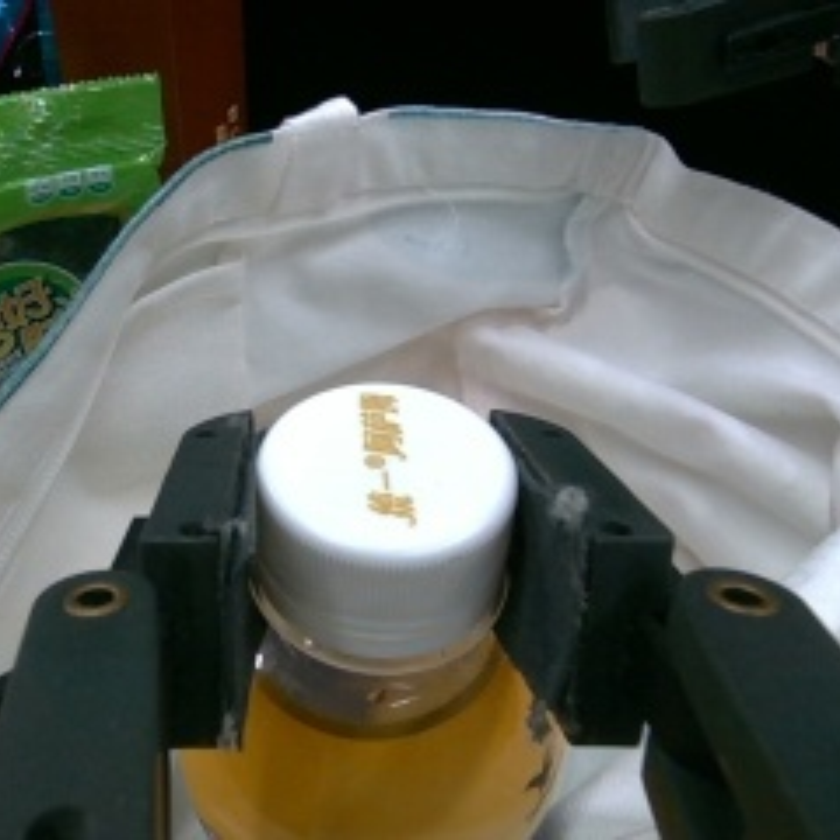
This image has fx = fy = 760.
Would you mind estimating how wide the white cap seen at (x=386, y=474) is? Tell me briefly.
The real-world width of the white cap seen at (x=386, y=474) is close to 2.7 cm.

